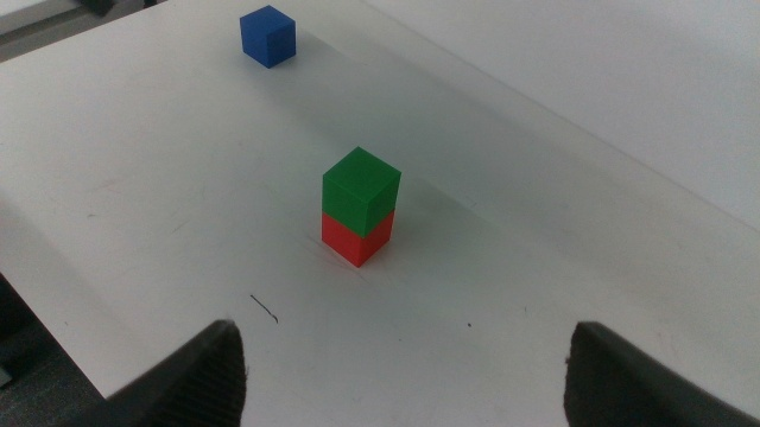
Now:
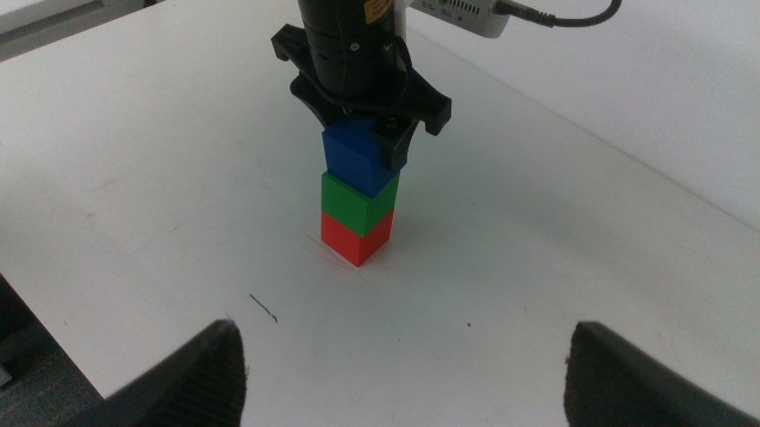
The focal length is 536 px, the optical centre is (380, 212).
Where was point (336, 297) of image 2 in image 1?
[337, 297]
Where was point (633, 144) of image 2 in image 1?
[633, 144]
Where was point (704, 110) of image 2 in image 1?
[704, 111]
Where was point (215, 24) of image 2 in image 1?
[216, 25]
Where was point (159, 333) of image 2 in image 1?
[160, 334]
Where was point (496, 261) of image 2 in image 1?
[497, 262]
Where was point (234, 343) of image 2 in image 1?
on the gripper
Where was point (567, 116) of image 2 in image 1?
[567, 117]
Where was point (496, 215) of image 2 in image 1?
[497, 215]
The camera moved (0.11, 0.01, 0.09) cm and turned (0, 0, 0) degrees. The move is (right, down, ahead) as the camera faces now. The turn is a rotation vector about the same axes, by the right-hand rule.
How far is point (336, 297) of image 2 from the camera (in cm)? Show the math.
Match in image 1: (337, 297)
Lens distortion: small
With the camera's turn undone = (337, 297) rotated by (0, 0, 0) degrees = (337, 297)
Shift in x = 337 - 336 = 1 px, too small to triangulate
Estimated depth ~ 50.5 cm
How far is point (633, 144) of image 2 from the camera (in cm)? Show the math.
Match in image 1: (633, 144)
Lens distortion: small
With the camera's turn undone = (633, 144) rotated by (0, 0, 0) degrees = (633, 144)
Shift in x = 633 - 633 = 0 px, too small to triangulate
Estimated depth ~ 67.8 cm
